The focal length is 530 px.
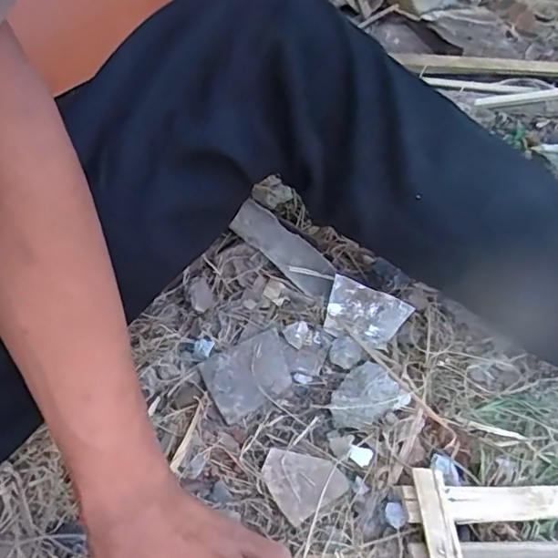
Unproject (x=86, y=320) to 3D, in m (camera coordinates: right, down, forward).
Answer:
(-0.103, 0.022, 0.284)

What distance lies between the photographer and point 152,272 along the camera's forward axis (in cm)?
34.7

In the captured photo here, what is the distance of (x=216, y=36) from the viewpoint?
34.3 centimetres

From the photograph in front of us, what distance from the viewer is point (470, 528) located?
354 mm

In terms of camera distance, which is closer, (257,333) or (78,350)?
(78,350)

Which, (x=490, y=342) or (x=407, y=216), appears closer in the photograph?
(x=407, y=216)

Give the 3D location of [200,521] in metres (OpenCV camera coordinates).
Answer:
(-0.048, 0.148, 0.324)

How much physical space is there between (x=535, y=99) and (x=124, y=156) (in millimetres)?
528

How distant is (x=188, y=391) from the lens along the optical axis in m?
0.43

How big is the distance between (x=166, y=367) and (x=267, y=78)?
239 millimetres

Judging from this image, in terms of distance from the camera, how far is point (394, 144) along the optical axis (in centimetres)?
34.8

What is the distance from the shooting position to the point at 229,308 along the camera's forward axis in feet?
1.57

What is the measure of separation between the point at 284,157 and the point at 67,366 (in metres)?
0.19

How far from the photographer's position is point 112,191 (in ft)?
1.05

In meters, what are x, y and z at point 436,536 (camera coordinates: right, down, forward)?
(0.097, 0.158, 0.326)

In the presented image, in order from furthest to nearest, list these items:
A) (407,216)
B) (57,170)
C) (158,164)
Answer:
(407,216)
(158,164)
(57,170)

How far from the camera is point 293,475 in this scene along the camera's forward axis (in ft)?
1.26

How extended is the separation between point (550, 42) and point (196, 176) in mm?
691

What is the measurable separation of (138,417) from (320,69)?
0.24 meters

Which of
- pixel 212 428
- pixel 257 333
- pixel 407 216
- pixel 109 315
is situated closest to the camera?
pixel 109 315

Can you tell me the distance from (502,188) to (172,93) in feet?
0.76

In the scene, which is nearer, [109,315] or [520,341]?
[109,315]

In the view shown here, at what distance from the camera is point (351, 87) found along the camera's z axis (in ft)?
1.10
